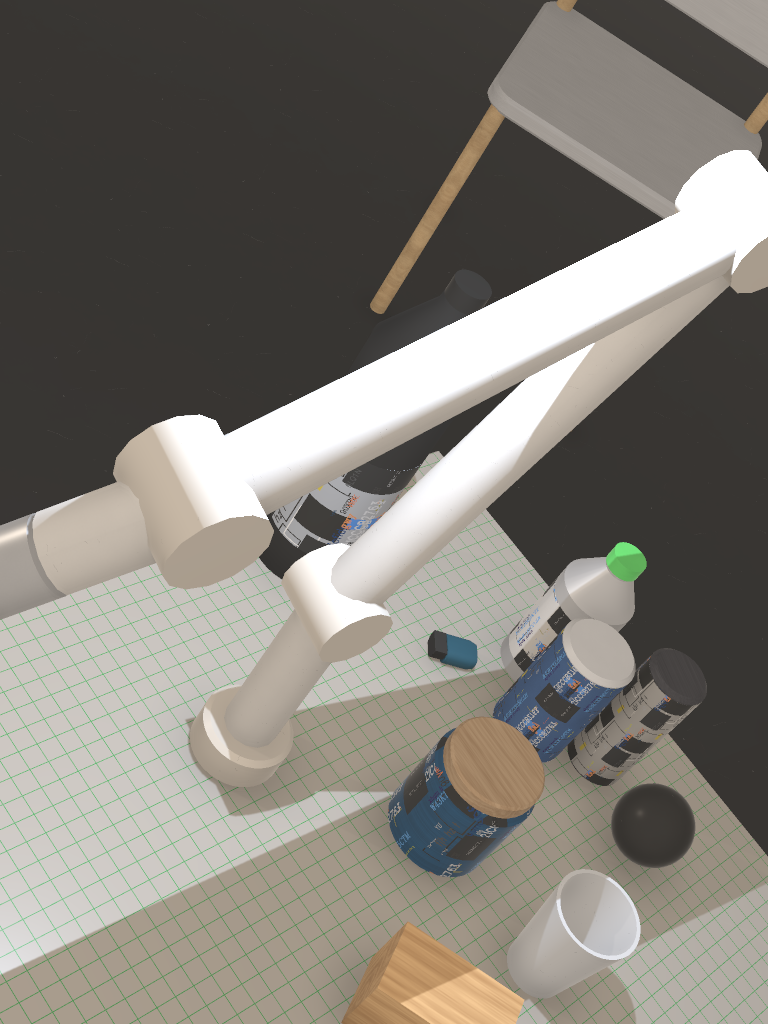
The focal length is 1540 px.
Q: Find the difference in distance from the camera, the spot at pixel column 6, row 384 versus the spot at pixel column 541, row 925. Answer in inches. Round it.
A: around 41 inches
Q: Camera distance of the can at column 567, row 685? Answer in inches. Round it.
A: around 47 inches
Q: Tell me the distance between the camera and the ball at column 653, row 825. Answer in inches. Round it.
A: around 47 inches
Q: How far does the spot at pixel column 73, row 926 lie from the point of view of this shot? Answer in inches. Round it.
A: around 39 inches
